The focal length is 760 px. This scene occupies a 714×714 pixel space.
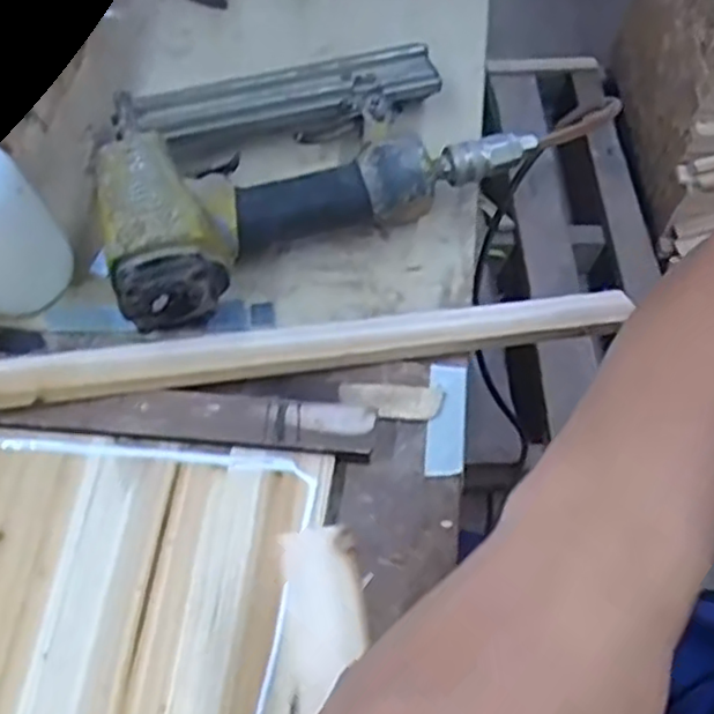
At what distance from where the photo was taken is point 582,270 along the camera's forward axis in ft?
4.004

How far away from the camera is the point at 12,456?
1.275 feet

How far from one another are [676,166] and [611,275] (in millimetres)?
191

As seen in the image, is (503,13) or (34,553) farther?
(503,13)

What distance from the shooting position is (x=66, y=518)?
1.232ft

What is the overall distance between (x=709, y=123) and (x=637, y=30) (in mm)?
303

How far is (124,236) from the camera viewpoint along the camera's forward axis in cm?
40.2

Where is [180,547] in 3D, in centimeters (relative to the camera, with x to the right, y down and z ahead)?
(-8.5, 9.2, 36.9)

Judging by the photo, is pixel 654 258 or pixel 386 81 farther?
pixel 654 258

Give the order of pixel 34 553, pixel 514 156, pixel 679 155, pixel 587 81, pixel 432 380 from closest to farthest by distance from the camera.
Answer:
1. pixel 34 553
2. pixel 432 380
3. pixel 514 156
4. pixel 679 155
5. pixel 587 81

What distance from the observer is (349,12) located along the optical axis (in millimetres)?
577

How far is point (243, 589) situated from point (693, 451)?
8.45 inches

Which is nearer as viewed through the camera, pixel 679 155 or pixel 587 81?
pixel 679 155

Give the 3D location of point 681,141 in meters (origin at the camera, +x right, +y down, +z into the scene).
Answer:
(0.478, -0.318, 1.128)

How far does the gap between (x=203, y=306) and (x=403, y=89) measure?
0.665ft

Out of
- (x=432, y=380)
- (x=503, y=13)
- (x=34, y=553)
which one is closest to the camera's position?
(x=34, y=553)

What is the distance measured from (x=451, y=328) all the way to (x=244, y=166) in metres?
0.178

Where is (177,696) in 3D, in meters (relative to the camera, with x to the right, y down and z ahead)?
(-0.079, 0.149, 0.337)

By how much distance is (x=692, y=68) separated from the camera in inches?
42.56

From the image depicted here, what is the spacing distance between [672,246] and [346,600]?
3.460 ft

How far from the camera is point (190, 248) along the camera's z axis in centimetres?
40.5

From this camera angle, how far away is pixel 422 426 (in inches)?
15.98

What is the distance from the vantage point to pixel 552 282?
1204 mm
